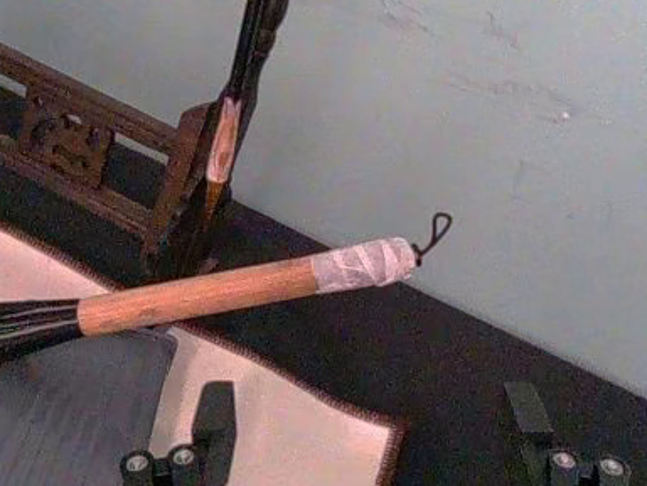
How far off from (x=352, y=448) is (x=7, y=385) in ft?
0.53

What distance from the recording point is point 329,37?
42.7 cm

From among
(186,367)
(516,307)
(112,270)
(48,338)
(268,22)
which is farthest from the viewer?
(516,307)

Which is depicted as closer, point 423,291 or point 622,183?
point 622,183

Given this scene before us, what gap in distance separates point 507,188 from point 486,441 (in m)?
0.16

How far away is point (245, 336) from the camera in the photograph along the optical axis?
0.37 metres

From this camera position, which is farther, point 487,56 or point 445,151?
point 445,151

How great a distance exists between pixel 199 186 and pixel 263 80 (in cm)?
18.4

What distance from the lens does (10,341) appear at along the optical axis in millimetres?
232

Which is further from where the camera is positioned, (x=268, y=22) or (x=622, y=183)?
(x=622, y=183)

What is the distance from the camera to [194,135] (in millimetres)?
289

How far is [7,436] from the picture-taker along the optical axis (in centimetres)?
22.9

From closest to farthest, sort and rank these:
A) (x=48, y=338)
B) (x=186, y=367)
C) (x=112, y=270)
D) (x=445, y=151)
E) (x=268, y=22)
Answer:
1. (x=48, y=338)
2. (x=268, y=22)
3. (x=186, y=367)
4. (x=112, y=270)
5. (x=445, y=151)

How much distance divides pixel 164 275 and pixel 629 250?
11.77 inches

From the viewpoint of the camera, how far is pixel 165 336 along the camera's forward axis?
277 millimetres

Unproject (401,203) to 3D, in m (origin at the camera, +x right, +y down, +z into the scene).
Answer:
(0.055, -0.028, 0.462)

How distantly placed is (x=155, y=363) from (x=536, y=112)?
278 millimetres

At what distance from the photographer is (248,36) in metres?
0.26

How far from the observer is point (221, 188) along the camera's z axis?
0.961 ft

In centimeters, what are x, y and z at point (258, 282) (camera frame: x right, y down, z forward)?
(-2.2, 1.3, 22.4)

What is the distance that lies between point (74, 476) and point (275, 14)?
0.612ft

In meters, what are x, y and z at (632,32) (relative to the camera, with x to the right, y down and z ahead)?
(0.181, -0.123, 0.375)

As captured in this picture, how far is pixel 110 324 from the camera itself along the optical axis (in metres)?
0.23
